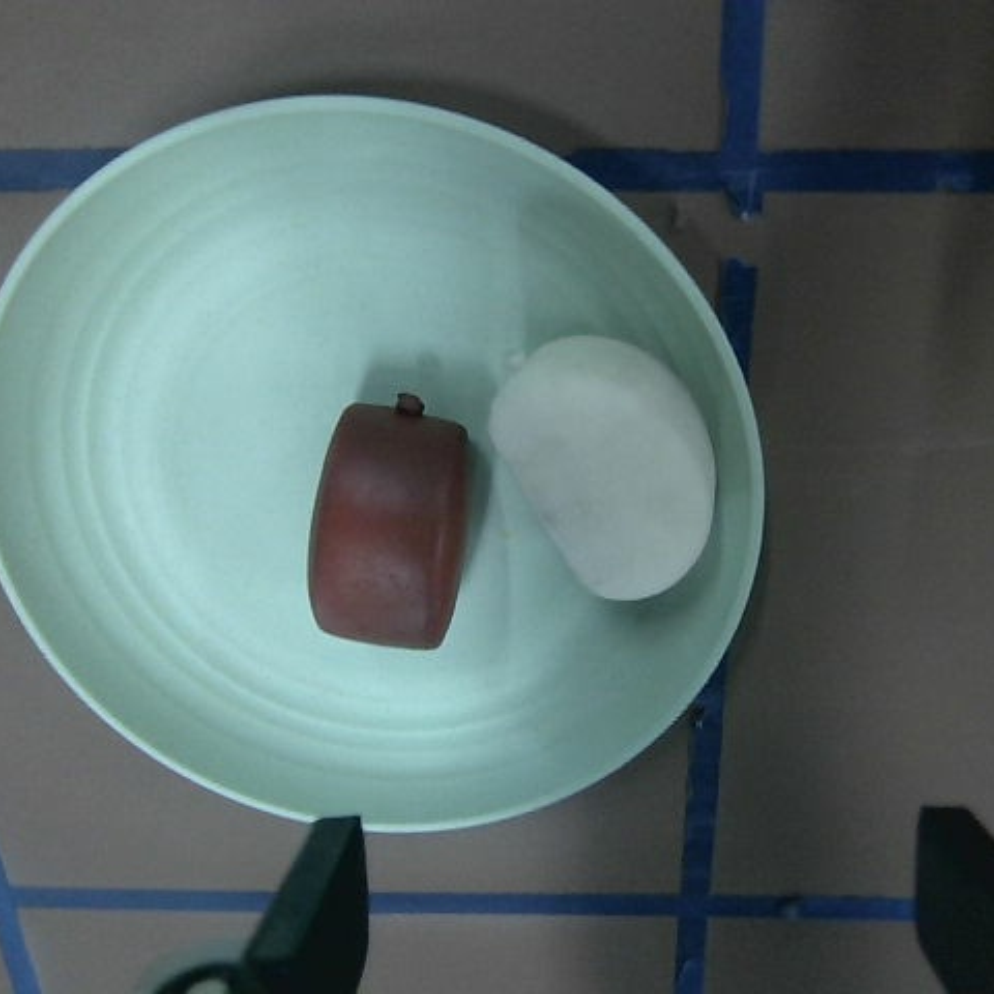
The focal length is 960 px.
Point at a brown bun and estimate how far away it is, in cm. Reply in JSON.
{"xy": [390, 524], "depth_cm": 22.6}
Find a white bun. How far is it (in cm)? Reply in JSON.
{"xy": [609, 469], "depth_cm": 22.0}
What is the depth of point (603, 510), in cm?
22.3
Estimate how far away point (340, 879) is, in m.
0.132
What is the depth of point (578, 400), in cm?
21.8
